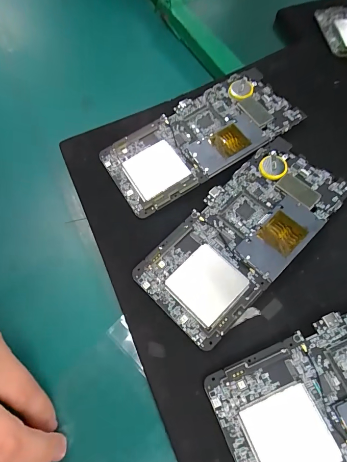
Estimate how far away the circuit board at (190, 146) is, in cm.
24.8
